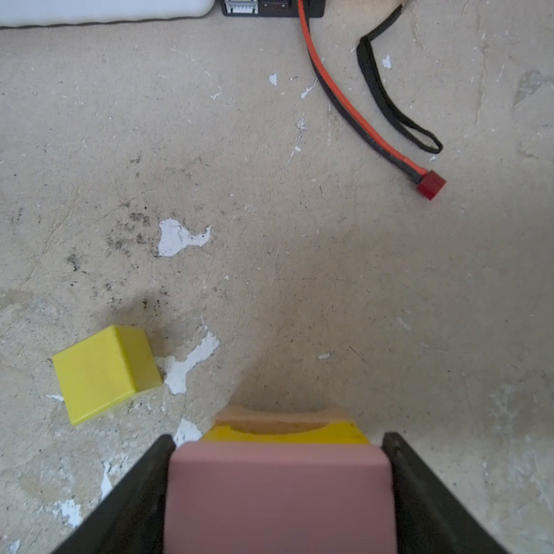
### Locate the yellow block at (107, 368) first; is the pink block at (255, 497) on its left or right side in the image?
right

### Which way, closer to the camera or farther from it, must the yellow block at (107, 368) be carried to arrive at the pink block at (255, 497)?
closer

